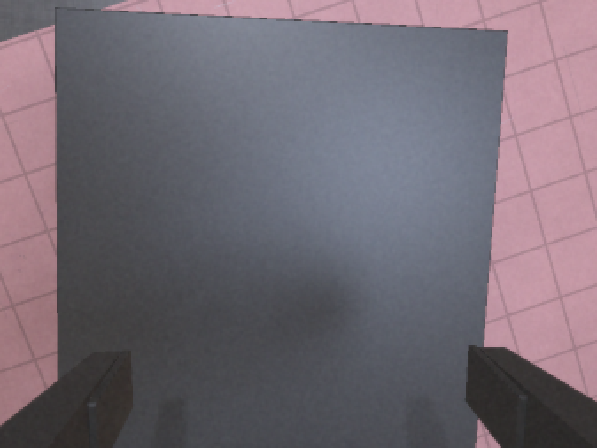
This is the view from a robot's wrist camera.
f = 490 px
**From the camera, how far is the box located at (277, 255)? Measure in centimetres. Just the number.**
23.0

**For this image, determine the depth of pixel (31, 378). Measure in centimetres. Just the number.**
27.5

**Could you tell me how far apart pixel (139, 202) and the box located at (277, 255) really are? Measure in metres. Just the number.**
0.068

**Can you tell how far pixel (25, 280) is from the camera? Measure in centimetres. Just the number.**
26.8

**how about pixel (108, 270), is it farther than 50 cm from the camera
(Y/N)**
N

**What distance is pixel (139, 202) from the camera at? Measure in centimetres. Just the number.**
22.1

